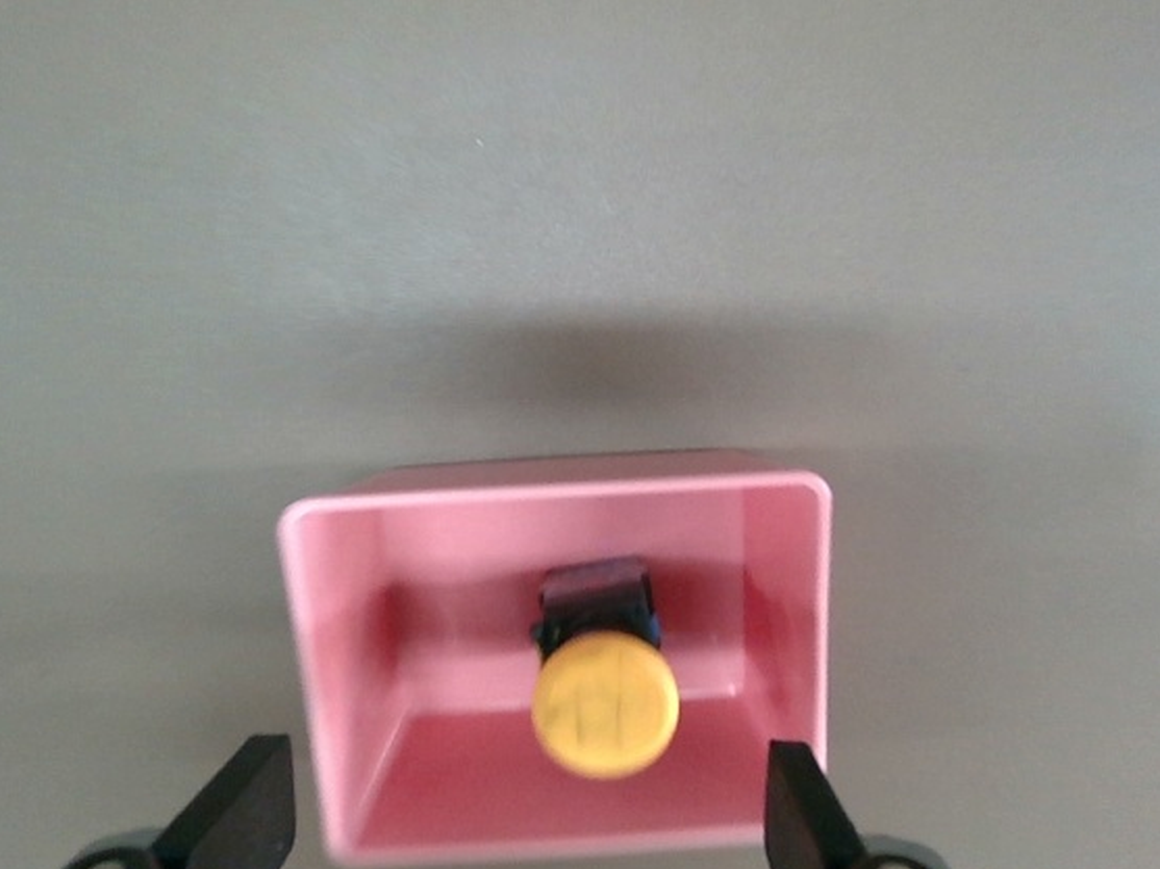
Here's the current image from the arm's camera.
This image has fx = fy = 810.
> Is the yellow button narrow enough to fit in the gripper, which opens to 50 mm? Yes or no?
yes
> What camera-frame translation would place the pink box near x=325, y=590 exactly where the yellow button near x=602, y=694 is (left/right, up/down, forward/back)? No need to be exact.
right: 78 mm / down: 26 mm / back: 11 mm
